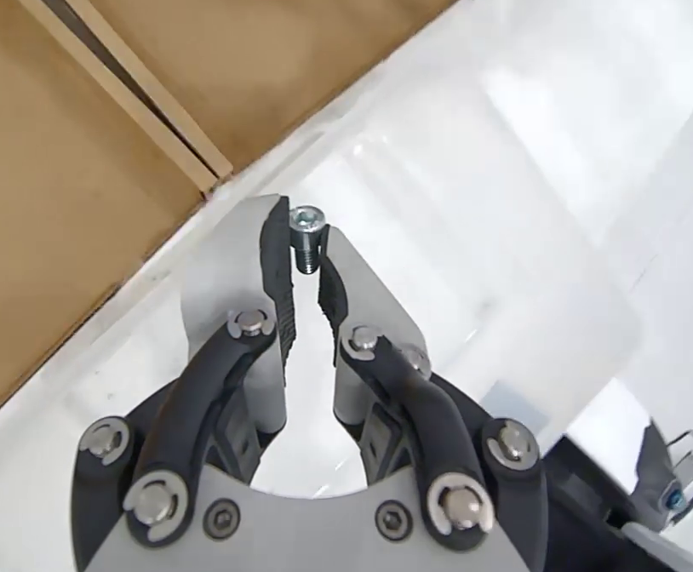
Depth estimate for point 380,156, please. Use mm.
approximately 277 mm
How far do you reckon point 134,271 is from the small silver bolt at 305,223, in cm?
approximately 15.8 cm
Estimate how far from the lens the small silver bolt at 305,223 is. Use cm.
approximately 13.0 cm
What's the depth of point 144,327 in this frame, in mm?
approximately 249 mm
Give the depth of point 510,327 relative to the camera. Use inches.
approximately 12.9 in
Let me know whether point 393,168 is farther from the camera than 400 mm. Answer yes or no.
no
